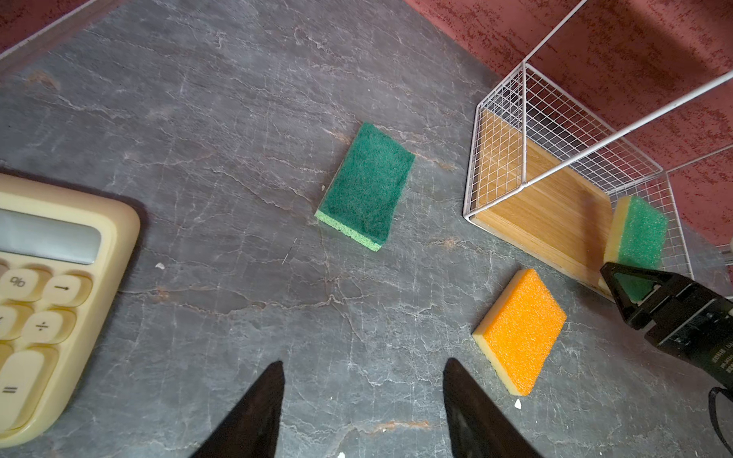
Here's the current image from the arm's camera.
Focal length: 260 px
> For which would a laser rangefinder at the camera measure a shorter light flight time: the cream calculator or the dark green sponge at 365,189?
(A) the dark green sponge
(B) the cream calculator
(B) the cream calculator
> Sweeping sideways from the photo's centre, which direction gets you to the edge without ever passing the cream calculator, left or right?
(A) right
(B) left
(A) right
> If the arm adds an item to the left end of the row formed by the dark green sponge at 365,189 and the cream calculator, which one does it go next to, the dark green sponge at 365,189 or the cream calculator?
(A) the cream calculator
(B) the dark green sponge
(A) the cream calculator
> If this image were shown on a transparent display and viewed from its front, is the dark green sponge at 365,189 to the left or right of the orange sponge at 517,331?
(A) left
(B) right
(A) left
> Under the rule 'ignore the cream calculator unless it is the farther of it and the dark green sponge at 365,189 from the lens', is the cream calculator ignored?
(A) yes
(B) no
(A) yes
